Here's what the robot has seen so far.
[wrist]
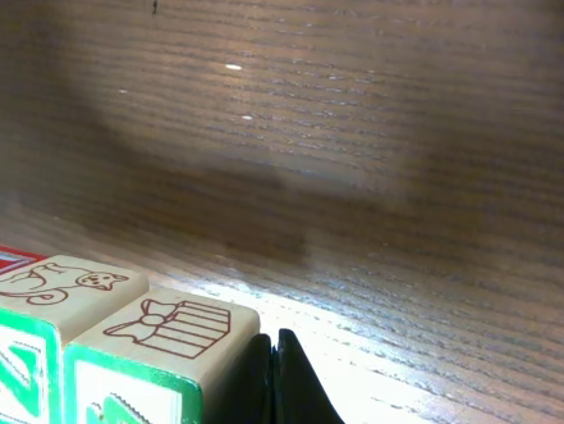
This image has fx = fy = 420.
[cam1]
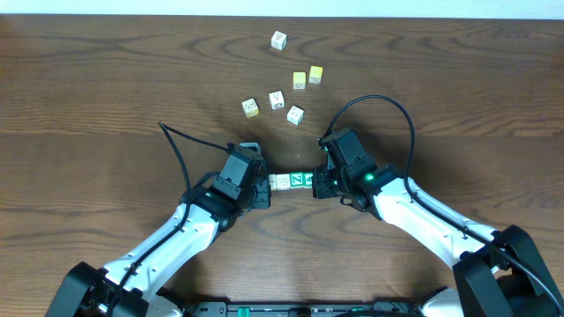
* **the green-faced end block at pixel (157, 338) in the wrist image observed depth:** 8.3 centimeters
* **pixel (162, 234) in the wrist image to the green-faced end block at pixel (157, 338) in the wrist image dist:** 7.1 centimeters
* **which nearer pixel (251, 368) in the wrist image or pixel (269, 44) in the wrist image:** pixel (251, 368) in the wrist image
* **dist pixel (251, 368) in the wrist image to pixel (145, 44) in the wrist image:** 12.2 centimeters
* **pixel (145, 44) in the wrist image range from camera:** 14.6 centimeters
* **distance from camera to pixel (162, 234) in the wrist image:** 14.9 centimeters
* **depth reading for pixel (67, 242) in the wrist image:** 16.1 centimeters
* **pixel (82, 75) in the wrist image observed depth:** 15.4 centimeters
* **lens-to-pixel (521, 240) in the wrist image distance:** 12.0 centimeters
